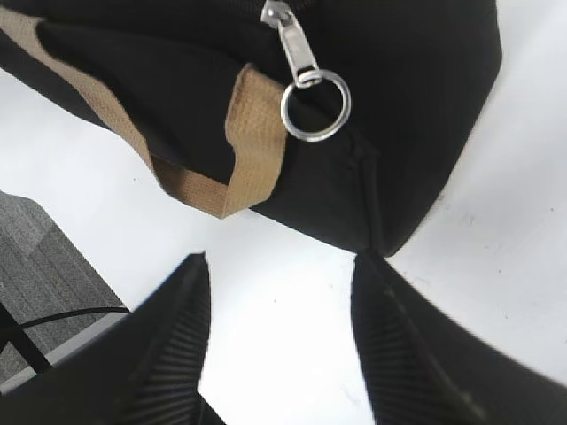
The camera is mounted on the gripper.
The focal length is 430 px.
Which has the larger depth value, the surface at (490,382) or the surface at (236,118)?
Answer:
the surface at (236,118)
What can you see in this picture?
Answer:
Two dark gripper fingers point toward a black fabric item with tan trim and a silver zipper pull with a ring, all on a white surface, with a grey patch and a thin dark cable at the left.
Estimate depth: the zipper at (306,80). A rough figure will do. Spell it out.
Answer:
sixteen centimetres
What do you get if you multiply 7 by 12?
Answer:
Seven times twelve is 84.
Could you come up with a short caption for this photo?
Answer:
A black fabric item with a ringed zipper pull lies on a white surface in front of a gripper.
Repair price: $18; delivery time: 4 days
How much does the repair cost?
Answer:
$18
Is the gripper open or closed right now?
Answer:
It's open.
